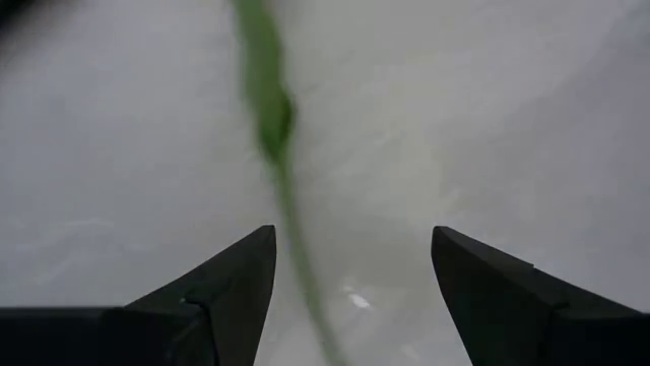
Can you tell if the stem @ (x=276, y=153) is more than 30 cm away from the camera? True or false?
False
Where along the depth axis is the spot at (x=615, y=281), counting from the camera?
16.8 cm
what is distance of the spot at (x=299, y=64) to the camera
17.5 cm
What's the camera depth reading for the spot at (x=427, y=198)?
17.0 cm
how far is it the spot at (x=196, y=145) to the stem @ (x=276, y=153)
4.2 cm
